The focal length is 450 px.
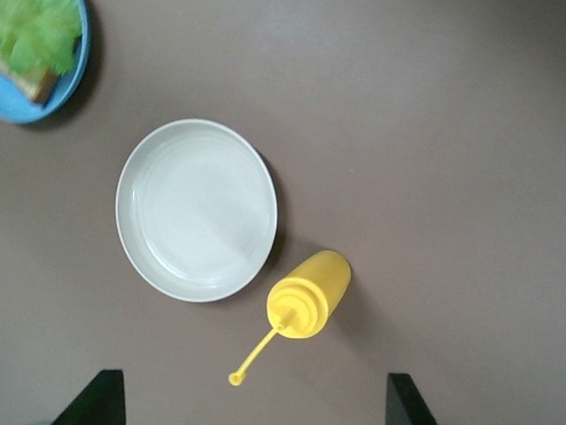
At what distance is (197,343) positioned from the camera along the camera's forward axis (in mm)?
524

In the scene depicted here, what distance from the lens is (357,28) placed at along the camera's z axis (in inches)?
17.60

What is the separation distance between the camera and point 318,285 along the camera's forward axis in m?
0.34

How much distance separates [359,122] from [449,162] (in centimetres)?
9.6

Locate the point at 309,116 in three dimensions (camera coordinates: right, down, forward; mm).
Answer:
(28, -99, 467)

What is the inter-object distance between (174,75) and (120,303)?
0.930ft

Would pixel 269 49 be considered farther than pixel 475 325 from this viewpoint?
Yes

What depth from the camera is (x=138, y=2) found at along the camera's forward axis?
526 mm

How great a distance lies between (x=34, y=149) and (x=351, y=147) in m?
0.42

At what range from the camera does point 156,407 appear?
54.6cm

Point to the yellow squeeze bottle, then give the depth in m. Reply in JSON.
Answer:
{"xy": [309, 294], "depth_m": 0.326}

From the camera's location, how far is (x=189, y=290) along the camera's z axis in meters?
0.50

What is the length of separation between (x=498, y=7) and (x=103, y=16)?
437 millimetres

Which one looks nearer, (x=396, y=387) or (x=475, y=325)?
(x=396, y=387)

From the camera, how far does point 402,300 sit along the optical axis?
1.459 feet

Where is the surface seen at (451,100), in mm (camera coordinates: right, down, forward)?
(160, -106, 422)

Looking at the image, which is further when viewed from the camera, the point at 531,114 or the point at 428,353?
the point at 428,353

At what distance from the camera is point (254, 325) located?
0.50 m
